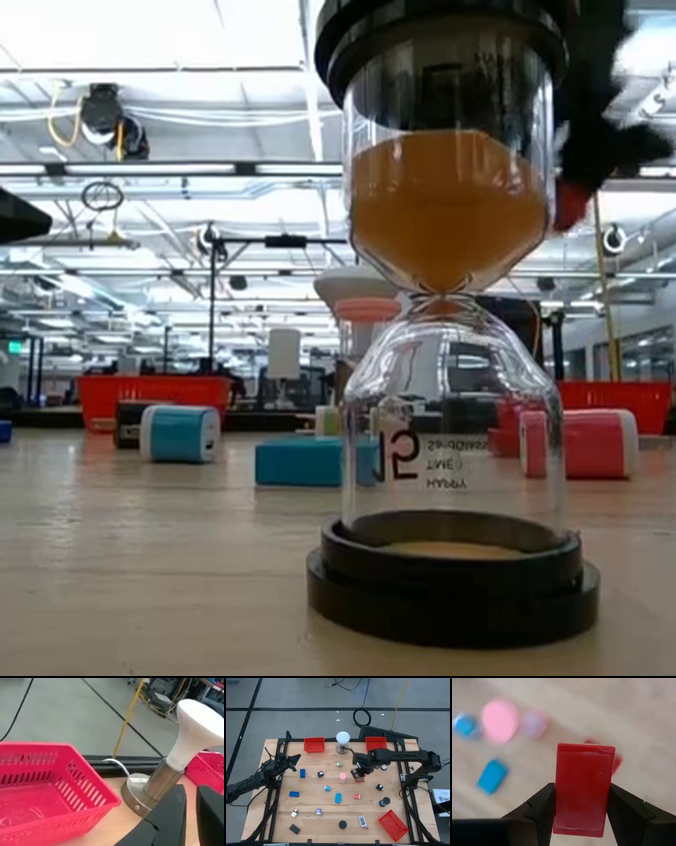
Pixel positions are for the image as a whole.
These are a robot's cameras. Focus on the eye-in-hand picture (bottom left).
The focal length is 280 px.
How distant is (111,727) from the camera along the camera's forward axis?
3.07 m

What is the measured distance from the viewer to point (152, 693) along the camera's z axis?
15.374ft

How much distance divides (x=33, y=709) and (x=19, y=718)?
28.8cm

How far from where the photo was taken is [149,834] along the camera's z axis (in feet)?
0.22

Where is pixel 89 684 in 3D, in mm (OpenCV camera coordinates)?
(-304, -1086, 3971)

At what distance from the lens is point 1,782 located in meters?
0.33

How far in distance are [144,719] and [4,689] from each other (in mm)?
1853

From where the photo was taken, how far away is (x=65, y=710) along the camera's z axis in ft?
9.43

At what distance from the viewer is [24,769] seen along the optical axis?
0.34m

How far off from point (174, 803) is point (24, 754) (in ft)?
0.89

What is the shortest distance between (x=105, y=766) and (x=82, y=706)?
2797 millimetres

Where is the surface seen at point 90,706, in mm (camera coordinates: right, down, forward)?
(-228, -635, 3276)

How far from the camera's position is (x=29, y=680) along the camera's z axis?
3.11 meters

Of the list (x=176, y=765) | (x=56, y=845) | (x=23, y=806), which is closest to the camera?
(x=56, y=845)

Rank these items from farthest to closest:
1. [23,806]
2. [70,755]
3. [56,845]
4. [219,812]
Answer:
1. [70,755]
2. [23,806]
3. [56,845]
4. [219,812]

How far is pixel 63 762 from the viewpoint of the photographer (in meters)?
0.37

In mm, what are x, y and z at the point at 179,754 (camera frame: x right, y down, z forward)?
(98, -11, 395)

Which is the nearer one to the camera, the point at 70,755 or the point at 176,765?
the point at 70,755

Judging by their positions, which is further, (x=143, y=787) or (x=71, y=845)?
(x=143, y=787)

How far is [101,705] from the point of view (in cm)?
350.7

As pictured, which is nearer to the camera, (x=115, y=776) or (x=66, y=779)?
(x=66, y=779)

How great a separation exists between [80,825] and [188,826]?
0.706 feet

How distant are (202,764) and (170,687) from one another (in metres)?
4.66
